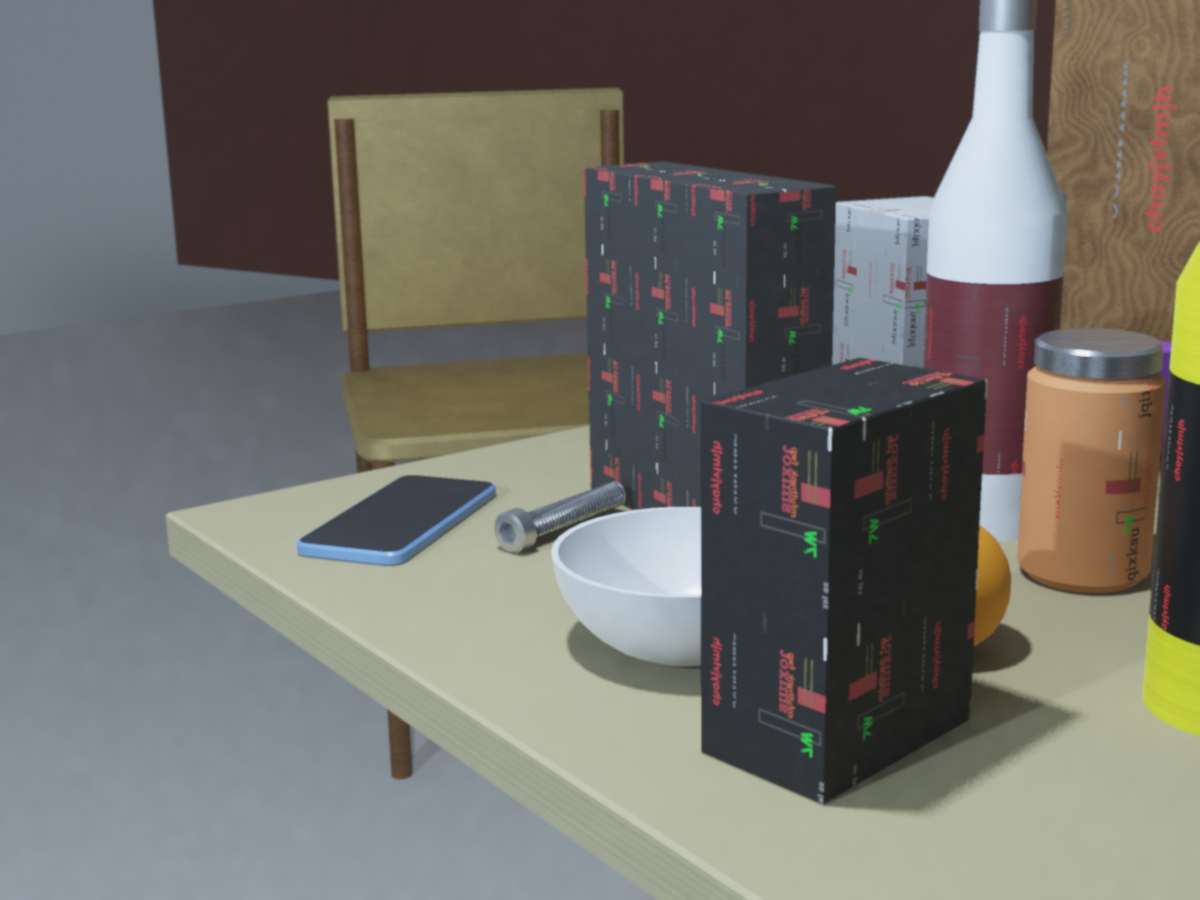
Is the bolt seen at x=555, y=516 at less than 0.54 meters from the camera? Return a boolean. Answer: False
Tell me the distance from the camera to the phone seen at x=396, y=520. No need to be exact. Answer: Estimated at 0.9 meters.
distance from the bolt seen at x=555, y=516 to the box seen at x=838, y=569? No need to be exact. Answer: I get 0.3 meters.
